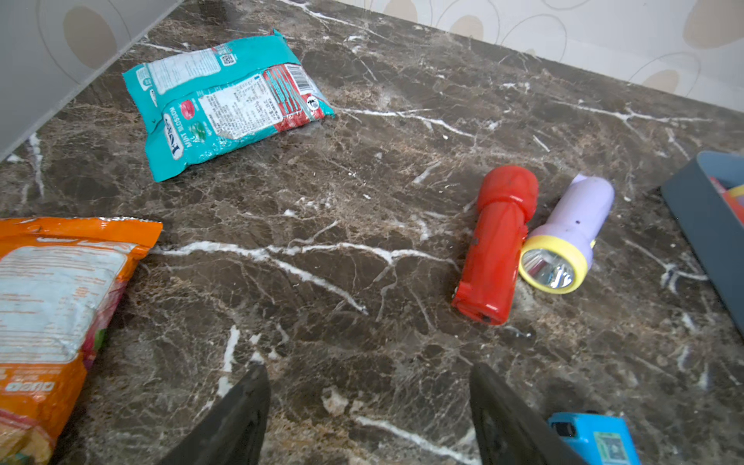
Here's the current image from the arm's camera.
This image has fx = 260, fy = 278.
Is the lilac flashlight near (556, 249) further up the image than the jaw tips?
Yes
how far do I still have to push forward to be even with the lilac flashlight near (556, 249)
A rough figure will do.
99 millimetres
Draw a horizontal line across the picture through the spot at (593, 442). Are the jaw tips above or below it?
Above
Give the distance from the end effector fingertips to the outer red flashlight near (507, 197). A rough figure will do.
176 millimetres
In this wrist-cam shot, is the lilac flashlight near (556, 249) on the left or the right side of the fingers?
Right
